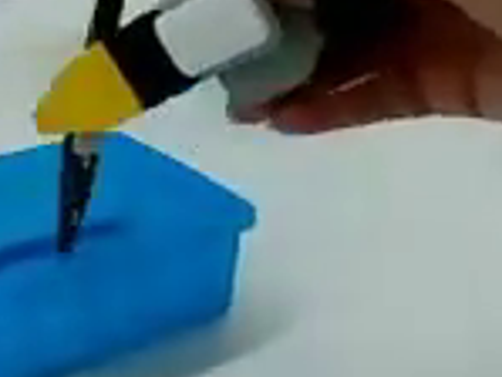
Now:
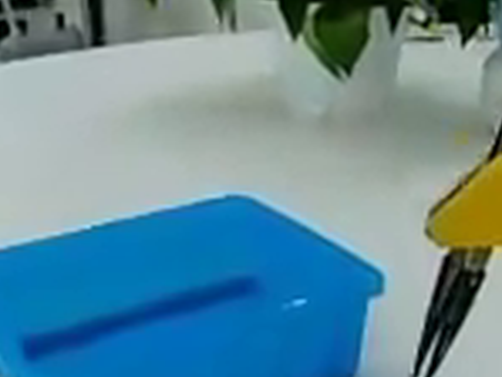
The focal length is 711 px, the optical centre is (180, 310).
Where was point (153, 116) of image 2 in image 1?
[41, 59]
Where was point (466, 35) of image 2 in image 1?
out of view
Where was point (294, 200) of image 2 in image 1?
[179, 139]
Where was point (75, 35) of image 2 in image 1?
out of view
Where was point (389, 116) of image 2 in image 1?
hidden
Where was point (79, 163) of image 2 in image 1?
out of view
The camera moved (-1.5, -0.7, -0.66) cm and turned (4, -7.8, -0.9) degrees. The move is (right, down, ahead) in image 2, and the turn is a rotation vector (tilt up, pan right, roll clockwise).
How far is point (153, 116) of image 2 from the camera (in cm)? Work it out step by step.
In image 1: (41, 59)
Lens distortion: too large to triangulate
Depth ≈ 73.3 cm
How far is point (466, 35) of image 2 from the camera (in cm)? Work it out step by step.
In image 1: out of view, so can't triangulate
Depth ≈ 64.4 cm
